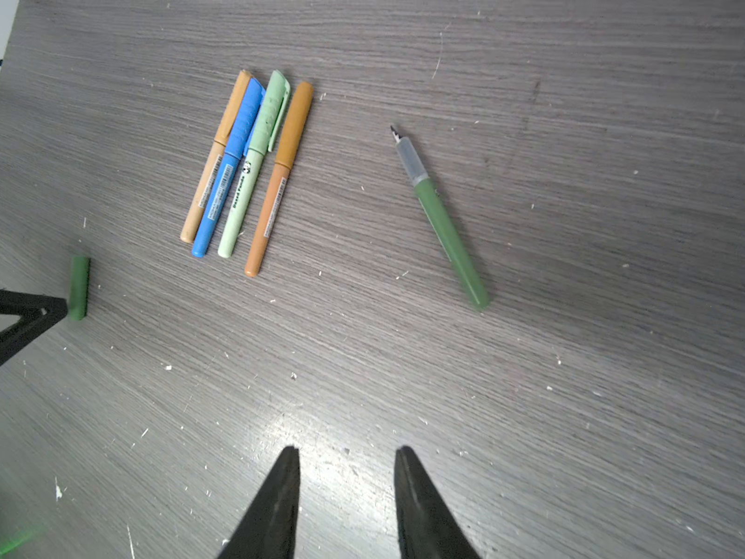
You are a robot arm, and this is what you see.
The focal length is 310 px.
Look at the dark green pen near (426, 193): is the blue pen near (240, 134) to its left or its right in the photo? Answer in JSON. Answer: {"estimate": "left"}
If you start at the ochre cap near (301, 99) and move toward the dark green pen near (426, 193) in the picture, do you go down or up? Answer in JSON. Answer: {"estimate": "down"}
Would moving right or moving left take the gripper toward the ochre cap near (301, 99)? Answer in JSON. Answer: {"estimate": "left"}
For the gripper to avoid the blue pen near (240, 134), is the correct image-space direction down or up? Answer in JSON. Answer: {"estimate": "down"}
